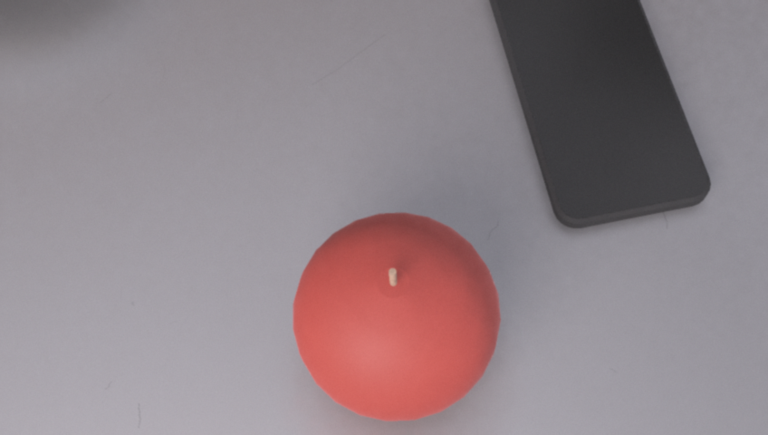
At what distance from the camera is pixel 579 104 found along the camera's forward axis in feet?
1.324

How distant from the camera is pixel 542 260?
0.382m

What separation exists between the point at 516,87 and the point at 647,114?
6.0cm

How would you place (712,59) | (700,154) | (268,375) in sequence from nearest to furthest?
(268,375) → (700,154) → (712,59)

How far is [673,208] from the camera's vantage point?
0.386 m

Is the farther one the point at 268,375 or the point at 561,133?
the point at 561,133

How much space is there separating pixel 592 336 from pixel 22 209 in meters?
0.258

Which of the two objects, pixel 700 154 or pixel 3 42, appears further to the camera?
pixel 3 42

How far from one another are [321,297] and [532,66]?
0.169 meters

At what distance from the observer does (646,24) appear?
1.378 ft

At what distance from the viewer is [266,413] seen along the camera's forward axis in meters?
0.359

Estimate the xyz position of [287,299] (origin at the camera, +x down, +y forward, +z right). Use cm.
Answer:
(3.5, 37.9, -4.1)

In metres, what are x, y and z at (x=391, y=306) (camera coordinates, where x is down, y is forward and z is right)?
(0.030, 0.301, 0.003)

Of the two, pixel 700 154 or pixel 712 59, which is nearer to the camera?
pixel 700 154

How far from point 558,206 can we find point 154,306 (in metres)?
0.179

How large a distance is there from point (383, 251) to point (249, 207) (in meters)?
0.108

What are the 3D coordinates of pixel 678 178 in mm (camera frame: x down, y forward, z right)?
(-17, 386, 128)

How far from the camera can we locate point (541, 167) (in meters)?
0.396

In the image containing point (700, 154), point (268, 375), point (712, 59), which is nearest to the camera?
point (268, 375)

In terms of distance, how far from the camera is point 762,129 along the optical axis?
15.90 inches

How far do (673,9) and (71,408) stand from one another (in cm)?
33.1

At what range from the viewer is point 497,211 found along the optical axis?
39.2cm

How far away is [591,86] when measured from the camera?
1.336 ft
